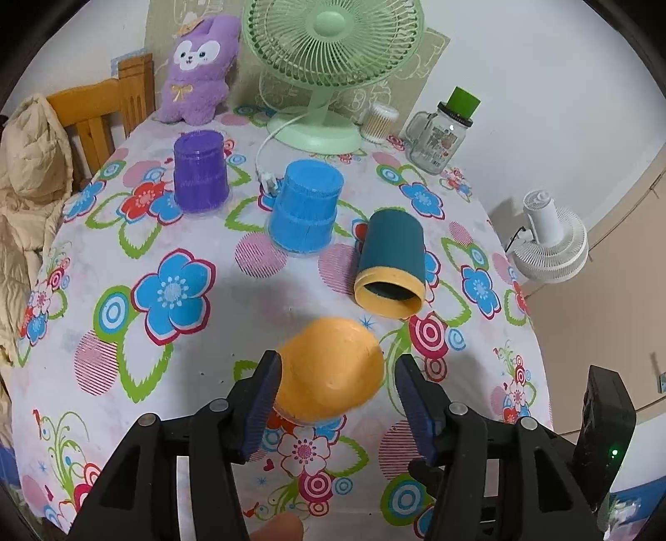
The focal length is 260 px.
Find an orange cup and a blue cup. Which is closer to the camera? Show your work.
Orange cup: pixel (330, 370), depth ~ 12.5 cm
Blue cup: pixel (306, 212), depth ~ 21.5 cm
Comparison: 12.5 < 21.5
Closer: orange cup
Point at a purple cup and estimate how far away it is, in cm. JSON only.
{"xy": [201, 170], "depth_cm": 20.5}
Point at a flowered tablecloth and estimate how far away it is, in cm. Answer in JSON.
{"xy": [166, 354], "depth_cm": 17.4}
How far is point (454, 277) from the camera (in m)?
0.314
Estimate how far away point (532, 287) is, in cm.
106.0
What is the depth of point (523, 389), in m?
0.261
